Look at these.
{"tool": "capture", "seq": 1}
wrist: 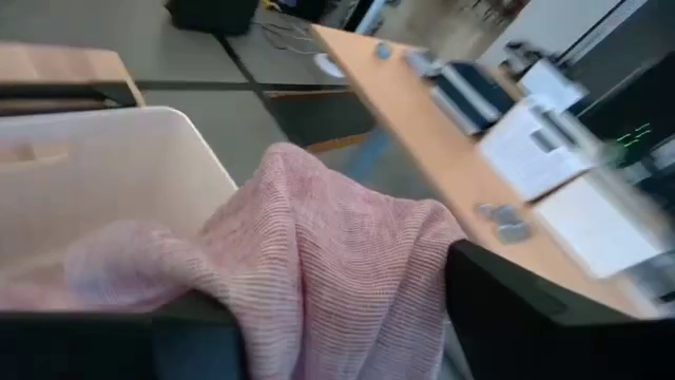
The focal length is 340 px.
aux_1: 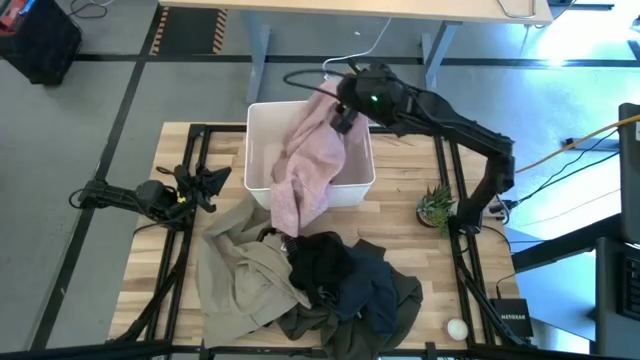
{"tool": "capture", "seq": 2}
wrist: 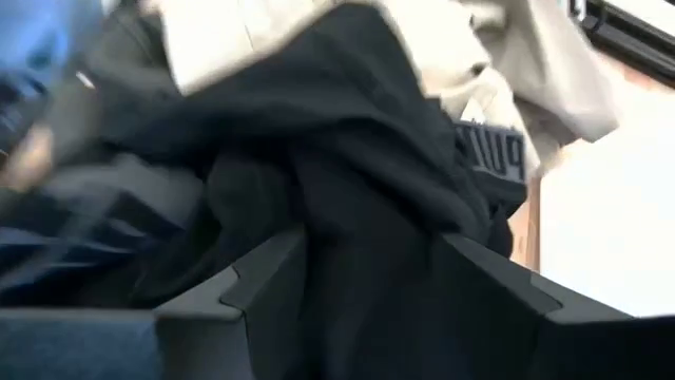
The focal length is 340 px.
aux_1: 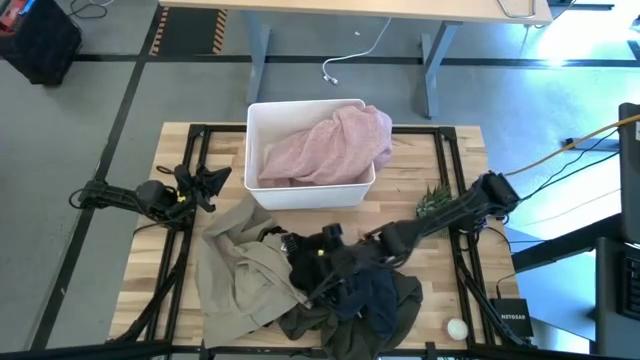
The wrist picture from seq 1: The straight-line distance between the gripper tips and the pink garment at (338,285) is 25 mm.
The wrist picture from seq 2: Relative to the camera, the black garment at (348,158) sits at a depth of 112 mm.
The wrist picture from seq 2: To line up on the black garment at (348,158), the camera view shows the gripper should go up.
